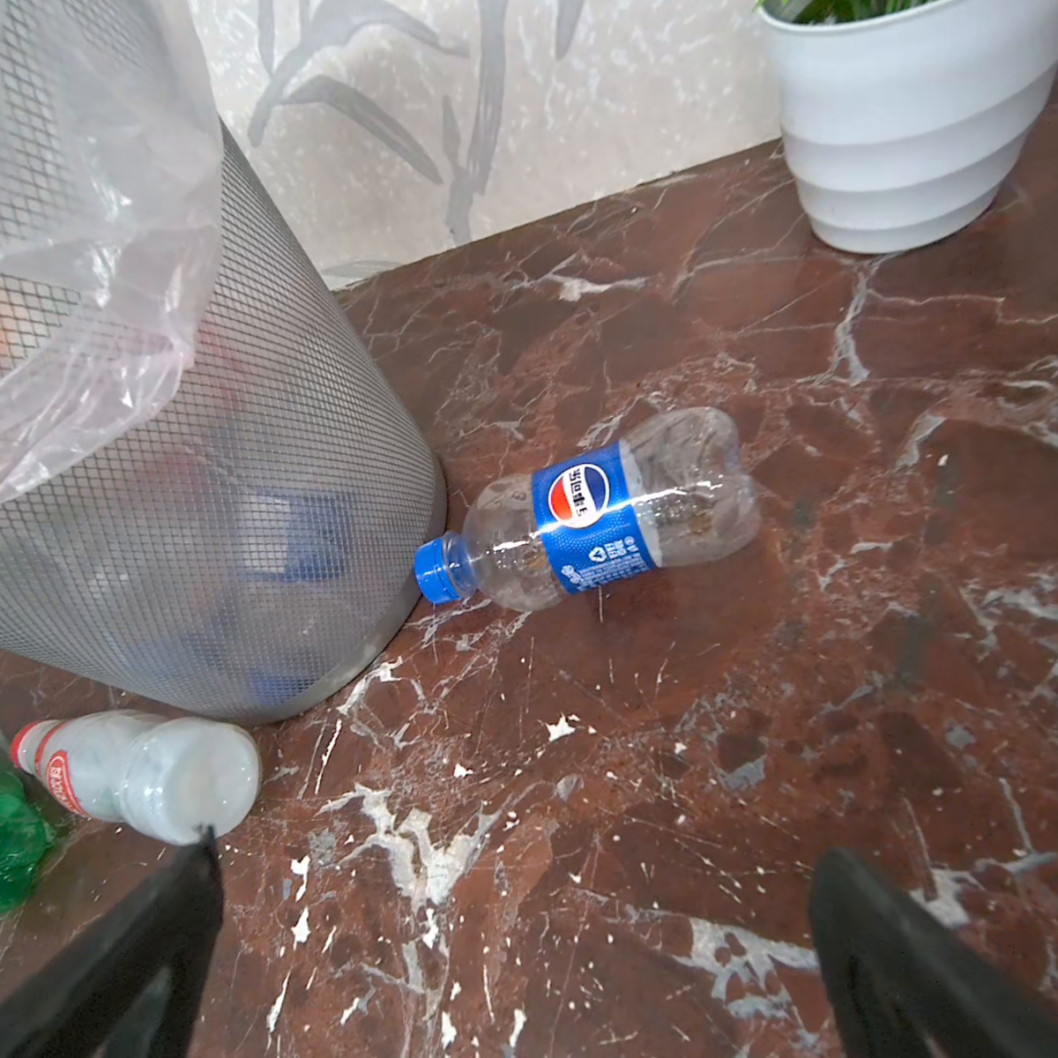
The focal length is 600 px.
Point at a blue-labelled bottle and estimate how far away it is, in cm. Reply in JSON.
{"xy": [644, 504], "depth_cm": 24.1}
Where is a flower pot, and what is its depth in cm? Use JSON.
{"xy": [913, 93], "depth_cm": 24.7}
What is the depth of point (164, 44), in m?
0.19
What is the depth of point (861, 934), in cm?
7.9
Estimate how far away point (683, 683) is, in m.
0.25
